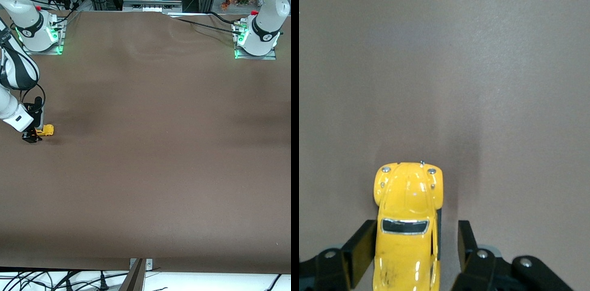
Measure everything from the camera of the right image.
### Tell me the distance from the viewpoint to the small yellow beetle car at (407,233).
0.132 meters

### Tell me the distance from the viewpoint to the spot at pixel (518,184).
0.181 meters

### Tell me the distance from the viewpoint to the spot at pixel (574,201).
0.183 meters

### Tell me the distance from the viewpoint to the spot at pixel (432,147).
0.178 meters

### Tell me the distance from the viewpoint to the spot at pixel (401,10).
0.177 meters

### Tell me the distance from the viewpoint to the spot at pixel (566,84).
0.183 meters

